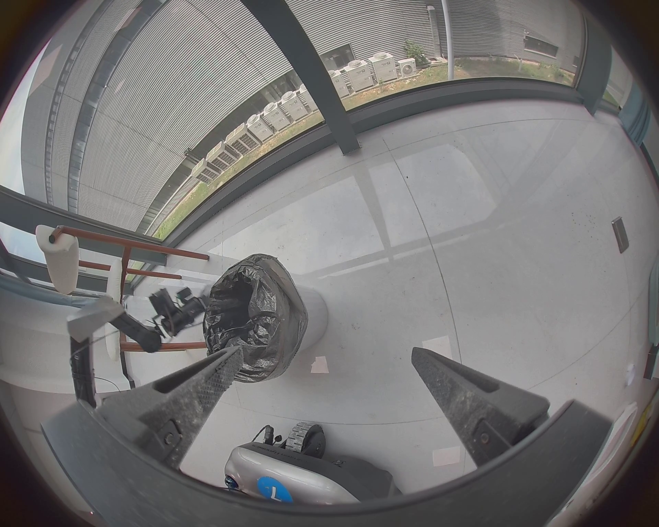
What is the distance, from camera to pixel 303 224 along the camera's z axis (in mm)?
580

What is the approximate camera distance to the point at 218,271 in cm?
73.2

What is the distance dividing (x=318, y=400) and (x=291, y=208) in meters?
0.636

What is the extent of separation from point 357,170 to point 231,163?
53.4 centimetres

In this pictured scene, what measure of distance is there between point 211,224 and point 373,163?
82.4 cm

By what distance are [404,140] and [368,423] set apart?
0.855 metres

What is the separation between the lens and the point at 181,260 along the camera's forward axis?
0.921 meters

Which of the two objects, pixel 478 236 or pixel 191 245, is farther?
pixel 191 245

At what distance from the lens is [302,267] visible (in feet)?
1.820

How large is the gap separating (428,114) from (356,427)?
101.9 centimetres

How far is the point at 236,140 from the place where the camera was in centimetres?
54.1

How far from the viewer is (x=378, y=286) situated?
45.7 cm

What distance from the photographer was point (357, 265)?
487 millimetres

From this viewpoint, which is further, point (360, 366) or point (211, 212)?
point (211, 212)

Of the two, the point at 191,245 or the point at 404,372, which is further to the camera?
the point at 191,245

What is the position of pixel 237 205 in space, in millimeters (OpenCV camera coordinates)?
(-426, -277, 751)

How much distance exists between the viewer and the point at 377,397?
400 mm

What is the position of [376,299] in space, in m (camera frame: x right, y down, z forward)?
(0.123, 0.092, 0.453)

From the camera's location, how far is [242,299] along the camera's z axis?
375 millimetres

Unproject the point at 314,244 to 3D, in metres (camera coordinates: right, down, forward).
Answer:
(-0.046, -0.061, 0.550)

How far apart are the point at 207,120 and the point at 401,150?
65.5 centimetres
